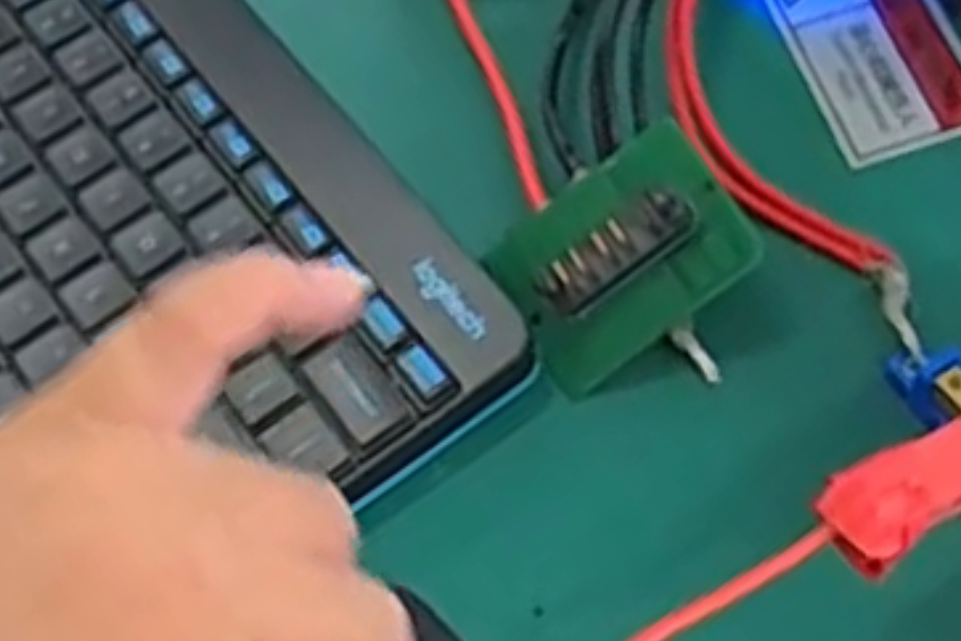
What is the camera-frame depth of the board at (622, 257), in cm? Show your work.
Edges: (544, 363), (743, 212)
Actual size parallel to the image plane ≈ 6.9 cm
Apparent size = √((743 - 544)² + (363 - 212)²) = 250 px
Focal length ≈ 1630 px
Depth = focal length · actual size / apparent size = 1630 · 6.9 / 250 = 45.0 cm
